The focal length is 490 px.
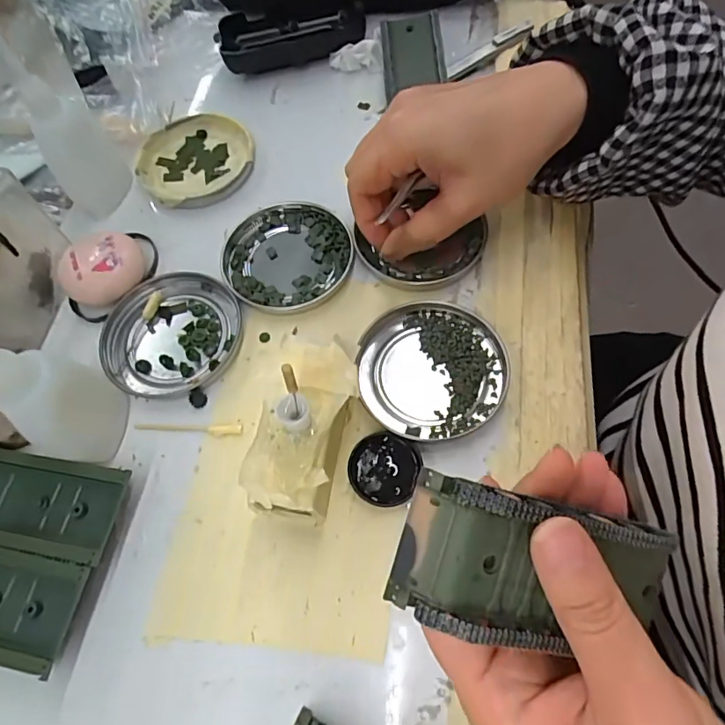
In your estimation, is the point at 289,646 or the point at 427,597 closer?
the point at 427,597

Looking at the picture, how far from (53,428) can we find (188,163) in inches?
8.09

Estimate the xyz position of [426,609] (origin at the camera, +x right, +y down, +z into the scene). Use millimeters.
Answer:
(19, 73, 147)

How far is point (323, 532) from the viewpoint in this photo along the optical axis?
23.6cm

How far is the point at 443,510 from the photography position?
150mm

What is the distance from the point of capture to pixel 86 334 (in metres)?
0.29

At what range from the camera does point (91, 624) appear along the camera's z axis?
227 mm

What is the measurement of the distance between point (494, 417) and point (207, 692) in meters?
0.18

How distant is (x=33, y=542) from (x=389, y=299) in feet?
0.71

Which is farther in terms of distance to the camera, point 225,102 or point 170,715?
point 225,102

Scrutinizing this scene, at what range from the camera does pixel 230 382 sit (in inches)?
10.79

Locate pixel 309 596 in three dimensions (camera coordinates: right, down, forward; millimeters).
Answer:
(-24, 106, 224)

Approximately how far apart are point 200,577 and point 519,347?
19.8cm

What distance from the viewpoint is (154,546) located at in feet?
0.78

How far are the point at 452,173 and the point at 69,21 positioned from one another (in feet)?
1.13

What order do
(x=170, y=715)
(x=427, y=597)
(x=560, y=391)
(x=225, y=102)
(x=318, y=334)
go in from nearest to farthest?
(x=427, y=597) → (x=170, y=715) → (x=560, y=391) → (x=318, y=334) → (x=225, y=102)

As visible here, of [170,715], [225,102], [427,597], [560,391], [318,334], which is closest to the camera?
[427,597]

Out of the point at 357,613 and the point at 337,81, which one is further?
the point at 337,81

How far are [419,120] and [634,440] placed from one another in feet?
0.69

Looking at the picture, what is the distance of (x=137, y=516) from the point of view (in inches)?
9.69

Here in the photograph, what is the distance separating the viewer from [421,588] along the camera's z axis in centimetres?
15.0

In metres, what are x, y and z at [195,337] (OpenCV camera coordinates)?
(-0.095, -0.014, 0.282)

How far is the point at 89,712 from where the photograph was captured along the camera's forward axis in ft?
0.70
